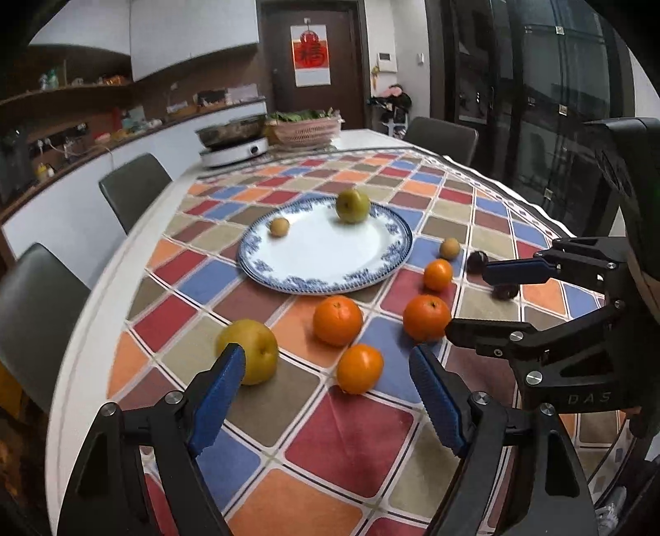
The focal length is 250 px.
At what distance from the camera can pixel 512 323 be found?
9.8 centimetres

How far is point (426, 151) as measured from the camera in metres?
0.721

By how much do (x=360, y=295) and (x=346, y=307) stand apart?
5.5 centimetres

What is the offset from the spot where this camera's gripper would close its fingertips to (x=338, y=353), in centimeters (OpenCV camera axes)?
(0.9, 2.4, 6.8)

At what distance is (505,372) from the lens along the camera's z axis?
0.163m

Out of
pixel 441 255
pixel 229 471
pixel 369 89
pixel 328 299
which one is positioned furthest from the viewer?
pixel 369 89

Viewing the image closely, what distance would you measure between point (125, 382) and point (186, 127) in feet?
6.471

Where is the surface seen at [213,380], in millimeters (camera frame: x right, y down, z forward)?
(-44, 39, 85)

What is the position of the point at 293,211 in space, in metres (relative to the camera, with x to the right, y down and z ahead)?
(-0.051, -0.106, 0.377)

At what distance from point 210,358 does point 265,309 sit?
0.072 meters

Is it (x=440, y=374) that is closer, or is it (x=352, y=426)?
(x=440, y=374)

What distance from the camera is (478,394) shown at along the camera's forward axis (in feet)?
0.238

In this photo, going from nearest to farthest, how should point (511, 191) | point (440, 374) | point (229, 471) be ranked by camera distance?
point (440, 374)
point (229, 471)
point (511, 191)

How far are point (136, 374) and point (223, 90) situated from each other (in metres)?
2.219

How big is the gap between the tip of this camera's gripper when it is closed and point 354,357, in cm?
4.3

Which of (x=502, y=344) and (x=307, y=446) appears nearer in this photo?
(x=502, y=344)

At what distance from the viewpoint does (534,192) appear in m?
1.024

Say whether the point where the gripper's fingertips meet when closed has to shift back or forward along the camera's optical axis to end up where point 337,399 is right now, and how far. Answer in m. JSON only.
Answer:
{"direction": "forward", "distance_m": 0.038}

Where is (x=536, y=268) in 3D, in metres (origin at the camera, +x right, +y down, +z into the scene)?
(0.139, -0.008, 0.126)

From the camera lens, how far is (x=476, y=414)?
2.62 inches

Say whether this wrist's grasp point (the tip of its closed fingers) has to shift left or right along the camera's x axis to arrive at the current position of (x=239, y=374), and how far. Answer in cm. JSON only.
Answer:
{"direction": "left", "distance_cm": 4.1}

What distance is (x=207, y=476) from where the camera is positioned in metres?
0.121

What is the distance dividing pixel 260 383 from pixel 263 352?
34 millimetres

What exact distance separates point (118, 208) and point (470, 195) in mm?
950

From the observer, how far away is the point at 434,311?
0.184 metres

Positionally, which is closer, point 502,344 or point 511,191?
point 502,344

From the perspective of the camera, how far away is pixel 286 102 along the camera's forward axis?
1902mm
